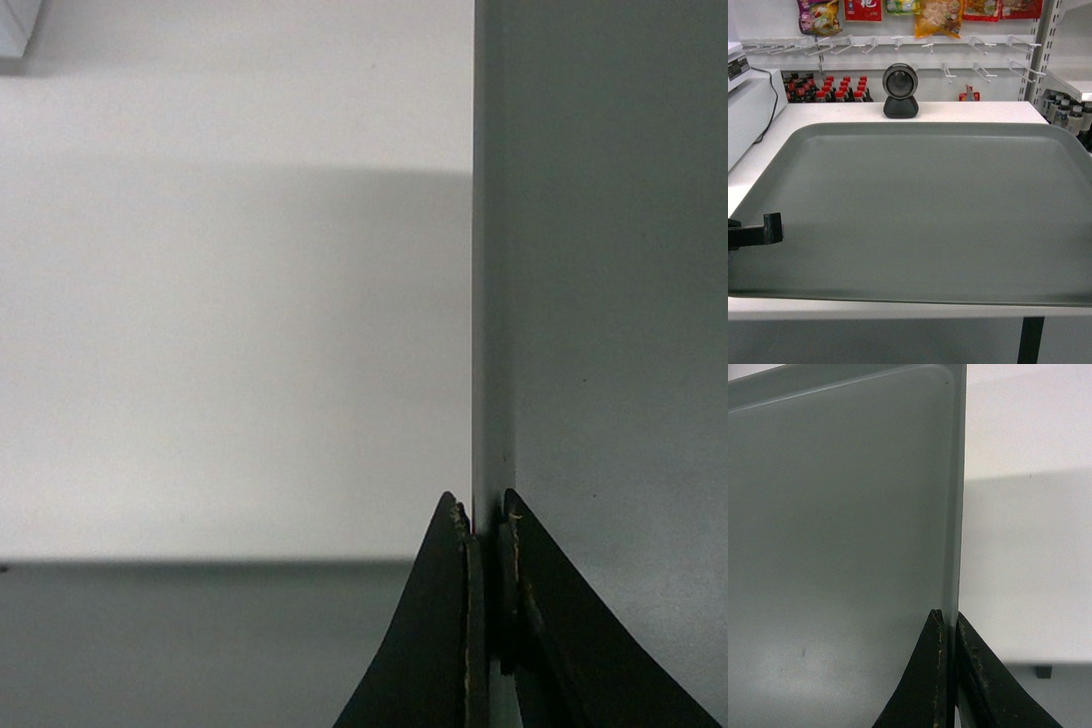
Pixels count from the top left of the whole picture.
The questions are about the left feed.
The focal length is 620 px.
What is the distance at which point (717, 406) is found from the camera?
10.9 cm

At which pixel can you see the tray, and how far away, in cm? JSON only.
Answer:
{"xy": [677, 304], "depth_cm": 11.7}

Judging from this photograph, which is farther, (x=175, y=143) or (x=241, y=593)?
(x=175, y=143)

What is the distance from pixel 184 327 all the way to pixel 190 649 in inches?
5.21

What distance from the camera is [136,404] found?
0.264m

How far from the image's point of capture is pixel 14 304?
0.938 feet

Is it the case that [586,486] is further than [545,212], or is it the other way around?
[545,212]

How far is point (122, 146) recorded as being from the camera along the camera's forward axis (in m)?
0.326

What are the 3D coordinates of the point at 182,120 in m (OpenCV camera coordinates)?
(-0.094, -0.128, 0.333)

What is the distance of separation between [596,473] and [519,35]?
0.105 metres

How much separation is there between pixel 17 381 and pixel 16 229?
8.0cm

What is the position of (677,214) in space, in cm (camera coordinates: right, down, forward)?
(6.6, -3.2, 12.4)

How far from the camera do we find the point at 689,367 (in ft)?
0.366

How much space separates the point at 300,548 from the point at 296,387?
0.067 meters

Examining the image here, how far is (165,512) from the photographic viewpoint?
0.806ft

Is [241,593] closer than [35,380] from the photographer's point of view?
Yes

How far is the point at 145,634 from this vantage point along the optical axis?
0.745ft

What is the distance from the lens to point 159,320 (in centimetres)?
28.0

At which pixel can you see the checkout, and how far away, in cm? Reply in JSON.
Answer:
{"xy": [192, 349], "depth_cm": 27.3}
